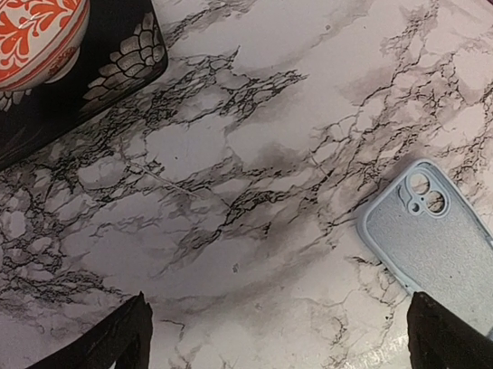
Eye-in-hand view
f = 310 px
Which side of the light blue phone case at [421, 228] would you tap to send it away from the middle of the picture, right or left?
left
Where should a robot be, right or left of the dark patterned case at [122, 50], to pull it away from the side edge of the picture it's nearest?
right
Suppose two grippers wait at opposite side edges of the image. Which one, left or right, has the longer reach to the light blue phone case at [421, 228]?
left
